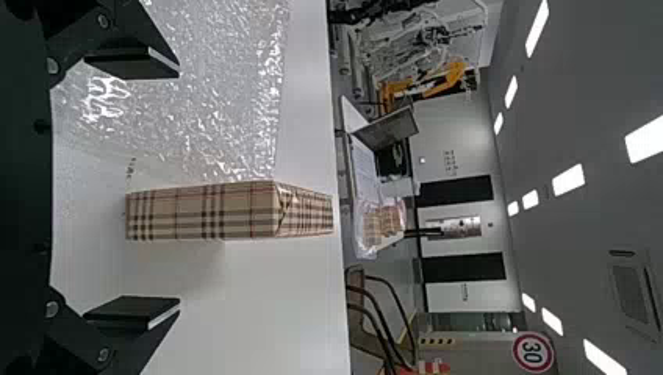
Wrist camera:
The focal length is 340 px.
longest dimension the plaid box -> 0.137 m
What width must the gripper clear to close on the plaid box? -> 0.032 m
